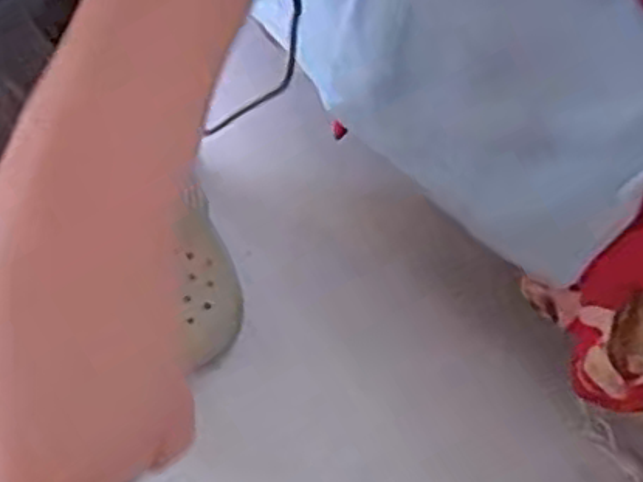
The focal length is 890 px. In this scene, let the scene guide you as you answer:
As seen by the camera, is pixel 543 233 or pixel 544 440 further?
pixel 544 440

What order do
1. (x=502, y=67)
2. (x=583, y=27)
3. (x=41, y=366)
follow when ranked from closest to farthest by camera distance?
(x=41, y=366) → (x=583, y=27) → (x=502, y=67)

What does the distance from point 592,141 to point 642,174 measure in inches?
1.52

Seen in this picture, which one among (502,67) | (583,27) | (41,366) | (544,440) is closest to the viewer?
(41,366)

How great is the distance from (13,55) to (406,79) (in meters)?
0.336

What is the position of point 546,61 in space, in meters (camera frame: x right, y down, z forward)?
(0.135, -0.108, 0.579)

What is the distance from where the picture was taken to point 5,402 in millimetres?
215

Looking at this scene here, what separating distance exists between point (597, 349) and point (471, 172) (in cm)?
16.2

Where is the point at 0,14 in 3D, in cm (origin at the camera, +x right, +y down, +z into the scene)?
(-15.6, -11.0, 42.9)

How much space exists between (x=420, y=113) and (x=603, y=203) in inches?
6.43

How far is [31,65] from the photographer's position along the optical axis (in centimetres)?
43.5

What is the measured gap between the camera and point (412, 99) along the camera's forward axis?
2.277 ft

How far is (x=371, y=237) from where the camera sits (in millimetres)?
827

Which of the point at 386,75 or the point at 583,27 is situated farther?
the point at 386,75

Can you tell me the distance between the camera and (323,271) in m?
0.832

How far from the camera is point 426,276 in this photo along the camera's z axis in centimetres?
81.7

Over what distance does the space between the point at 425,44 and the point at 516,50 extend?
0.084 m

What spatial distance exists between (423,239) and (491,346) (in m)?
0.112

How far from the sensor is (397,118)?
714 mm

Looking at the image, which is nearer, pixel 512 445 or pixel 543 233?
pixel 543 233

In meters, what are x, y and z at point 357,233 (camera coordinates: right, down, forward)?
(0.031, -0.006, 0.829)

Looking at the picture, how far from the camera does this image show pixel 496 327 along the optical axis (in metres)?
0.797

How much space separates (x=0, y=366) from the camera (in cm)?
21.4
